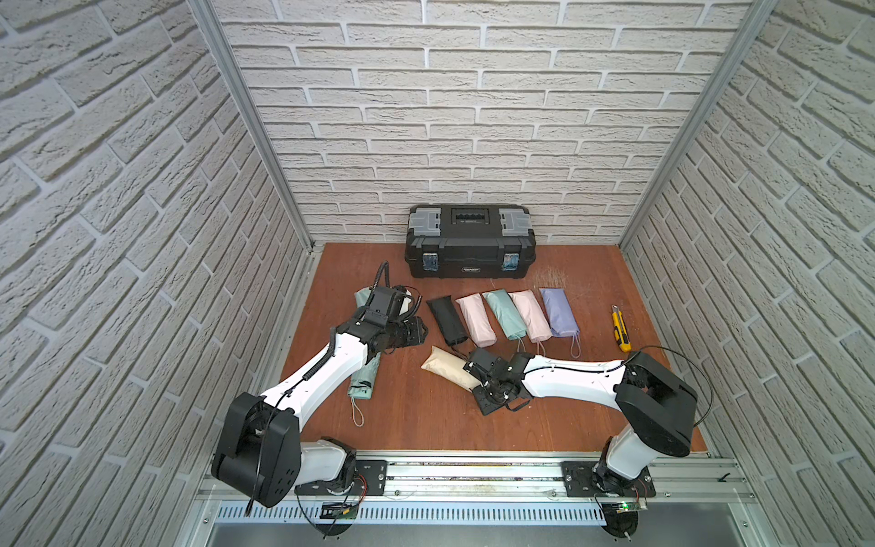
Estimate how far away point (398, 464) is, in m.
0.788
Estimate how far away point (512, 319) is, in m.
0.994
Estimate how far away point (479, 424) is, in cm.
83.8
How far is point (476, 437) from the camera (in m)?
0.820
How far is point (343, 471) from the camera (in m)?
0.653
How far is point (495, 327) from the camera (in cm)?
100.9
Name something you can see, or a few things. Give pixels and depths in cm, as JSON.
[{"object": "black sleeved umbrella", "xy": [445, 312], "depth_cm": 101.8}, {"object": "lavender sleeved umbrella", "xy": [562, 322], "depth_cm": 99.4}, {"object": "aluminium mounting rail", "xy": [462, 492], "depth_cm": 74.6}, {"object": "yellow utility knife", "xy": [621, 333], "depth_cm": 98.3}]
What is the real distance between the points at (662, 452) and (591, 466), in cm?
35.2
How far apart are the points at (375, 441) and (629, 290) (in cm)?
92.5
